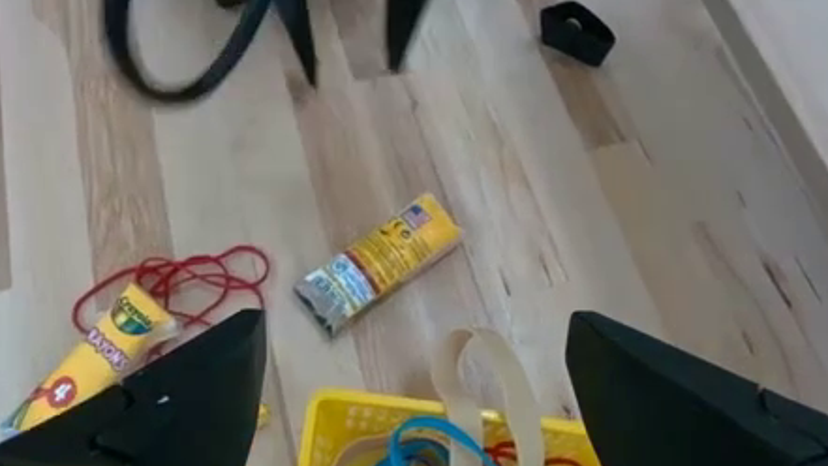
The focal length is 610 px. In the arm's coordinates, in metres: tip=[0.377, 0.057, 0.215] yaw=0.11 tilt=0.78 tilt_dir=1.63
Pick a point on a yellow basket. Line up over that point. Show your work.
Yellow basket: pixel (350, 414)
Where the gripper would land: (362, 442)
Offset right in the picture ≈ -0.007 m
Offset up in the picture ≈ 0.010 m
Picture right, in the arm's axes = (cos(yaw), sin(yaw)) = (cos(0.11), sin(0.11)) = (0.994, 0.110)
Picture up, in the arm's axes = (-sin(yaw), cos(yaw)) = (-0.110, 0.994)
Move = offset right × picture right + offset up × picture up = -0.007 × (0.994, 0.110) + 0.010 × (-0.110, 0.994) = (-0.008, 0.009) m
Goal = tip + move = (0.377, 0.057) + (-0.008, 0.009) = (0.369, 0.066) m
Distance to move = √((-0.008)² + 0.009²) = 0.012 m
Lined up before moving (within 0.02 m)? 0.012 < 0.02, so yes
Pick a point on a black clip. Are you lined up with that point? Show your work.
Black clip: pixel (575, 31)
Where the gripper would land: (362, 442)
Offset right in the picture ≈ 0.142 m
Offset up in the picture ≈ 0.260 m
Picture right, in the arm's axes = (cos(yaw), sin(yaw)) = (cos(0.11), sin(0.11)) = (0.994, 0.110)
Picture up, in the arm's axes = (-sin(yaw), cos(yaw)) = (-0.110, 0.994)
Move = offset right × picture right + offset up × picture up = 0.142 × (0.994, 0.110) + 0.260 × (-0.110, 0.994) = (0.113, 0.274) m
Goal = tip + move = (0.377, 0.057) + (0.113, 0.274) = (0.490, 0.331) m
Distance to move = √(0.113² + 0.274²) = 0.296 m
Lined up (within 0.02 m)? 0.296 ≥ 0.02, so no
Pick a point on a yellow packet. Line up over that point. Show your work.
Yellow packet: pixel (417, 237)
Where the gripper would land: (362, 442)
Offset right in the picture ≈ 0.030 m
Offset up in the picture ≈ 0.107 m
Picture right, in the arm's axes = (cos(yaw), sin(yaw)) = (cos(0.11), sin(0.11)) = (0.994, 0.110)
Picture up, in the arm's axes = (-sin(yaw), cos(yaw)) = (-0.110, 0.994)
Move = offset right × picture right + offset up × picture up = 0.030 × (0.994, 0.110) + 0.107 × (-0.110, 0.994) = (0.018, 0.110) m
Goal = tip + move = (0.377, 0.057) + (0.018, 0.110) = (0.395, 0.167) m
Distance to move = √(0.018² + 0.110²) = 0.111 m
Lined up before moving (within 0.02 m)? 0.111 ≥ 0.02, so no
